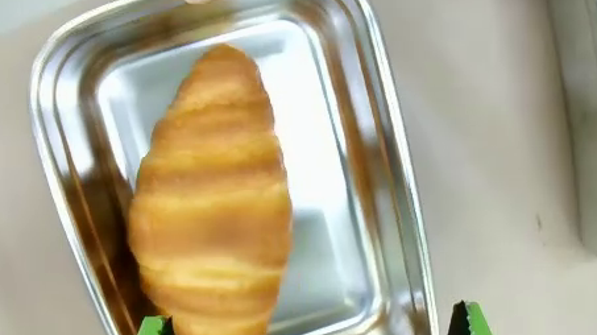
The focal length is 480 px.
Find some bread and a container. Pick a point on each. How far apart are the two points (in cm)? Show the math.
Bread: pixel (212, 203), depth ≈ 17.7 cm
Container: pixel (409, 269), depth ≈ 19.0 cm
Offset across the image ≈ 8.3 cm
Depth offset = 19.0 - 17.7 = 1.3 cm
Total distance = √(offset across the image² + depth offset²) = √(8.3² + 1.3²) = 8.4 cm
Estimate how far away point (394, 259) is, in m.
0.212
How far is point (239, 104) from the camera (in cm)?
18.2
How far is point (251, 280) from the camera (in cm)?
18.7
